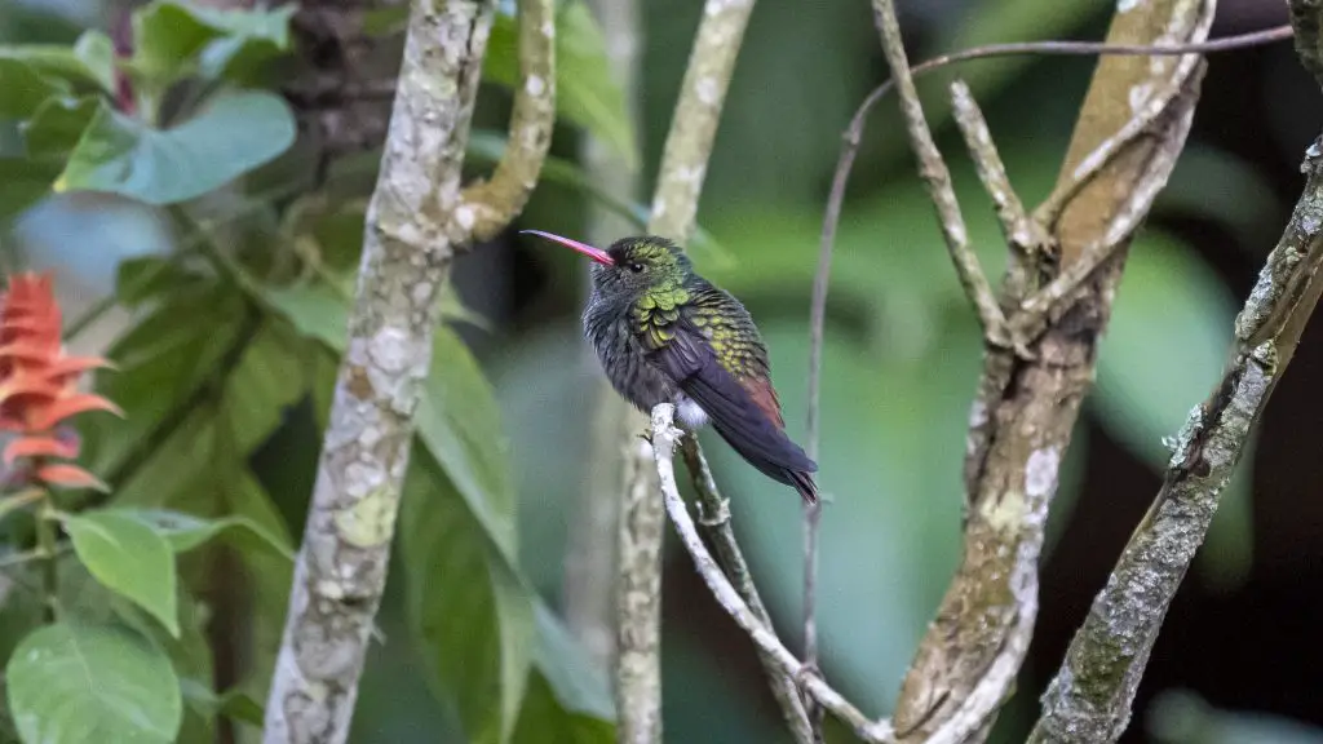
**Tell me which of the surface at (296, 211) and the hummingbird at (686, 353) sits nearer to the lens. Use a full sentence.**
The nearer to the camera, of the surface at (296, 211) and the hummingbird at (686, 353), is the hummingbird at (686, 353).

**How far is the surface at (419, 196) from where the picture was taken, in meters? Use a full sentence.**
The surface at (419, 196) sits 0.502 m from the camera.

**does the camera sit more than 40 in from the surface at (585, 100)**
No.

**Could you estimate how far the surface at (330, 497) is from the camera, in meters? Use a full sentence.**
The range from the camera to the surface at (330, 497) is 0.520 m.

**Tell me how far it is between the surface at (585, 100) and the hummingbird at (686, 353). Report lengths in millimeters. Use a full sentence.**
The surface at (585, 100) and the hummingbird at (686, 353) sit about 217 mm from each other.

